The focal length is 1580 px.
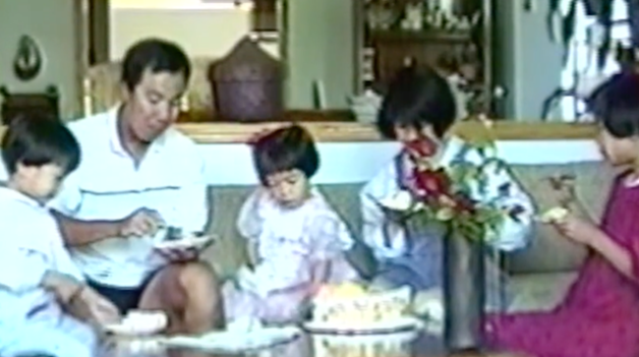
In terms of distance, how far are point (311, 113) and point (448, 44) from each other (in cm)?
68

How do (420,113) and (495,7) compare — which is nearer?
(420,113)

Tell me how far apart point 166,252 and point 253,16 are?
2442 millimetres

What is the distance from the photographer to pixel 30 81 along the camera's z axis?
551 cm

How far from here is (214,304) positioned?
12.7 ft

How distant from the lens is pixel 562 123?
529cm

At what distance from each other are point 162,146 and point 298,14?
210 centimetres

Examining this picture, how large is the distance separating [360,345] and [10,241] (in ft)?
2.74

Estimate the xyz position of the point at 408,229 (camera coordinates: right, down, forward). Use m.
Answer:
(0.22, 0.13, 3.90)

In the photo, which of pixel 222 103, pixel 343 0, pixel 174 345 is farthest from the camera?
pixel 343 0

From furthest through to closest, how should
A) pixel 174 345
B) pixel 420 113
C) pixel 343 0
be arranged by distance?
pixel 343 0
pixel 420 113
pixel 174 345

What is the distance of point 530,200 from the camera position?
12.4ft

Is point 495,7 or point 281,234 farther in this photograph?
point 495,7

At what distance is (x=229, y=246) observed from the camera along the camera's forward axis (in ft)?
15.1

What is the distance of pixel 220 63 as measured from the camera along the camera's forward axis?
557 centimetres

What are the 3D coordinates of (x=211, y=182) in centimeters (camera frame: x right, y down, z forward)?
(-34, 1, 501)

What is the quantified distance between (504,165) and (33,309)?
1.08 meters

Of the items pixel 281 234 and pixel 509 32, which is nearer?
pixel 281 234

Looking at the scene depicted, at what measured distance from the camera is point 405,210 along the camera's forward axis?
3.21 meters

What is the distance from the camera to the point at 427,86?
399 cm

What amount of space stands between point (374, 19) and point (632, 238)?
2782 millimetres

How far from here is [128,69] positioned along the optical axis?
13.3ft

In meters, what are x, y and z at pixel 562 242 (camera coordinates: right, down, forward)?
(0.73, 0.19, 4.76)
